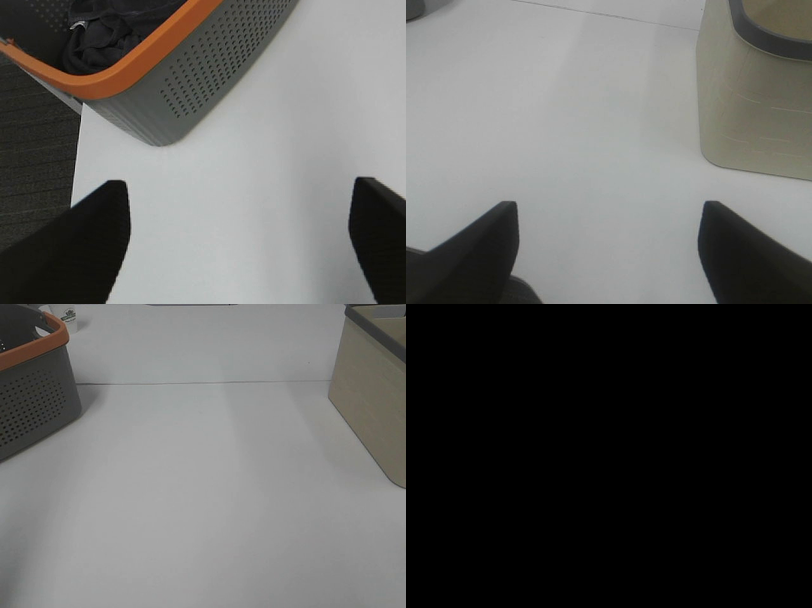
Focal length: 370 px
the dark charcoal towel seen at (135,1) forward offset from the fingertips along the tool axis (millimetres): 407
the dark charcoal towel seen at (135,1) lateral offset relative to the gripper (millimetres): left 129
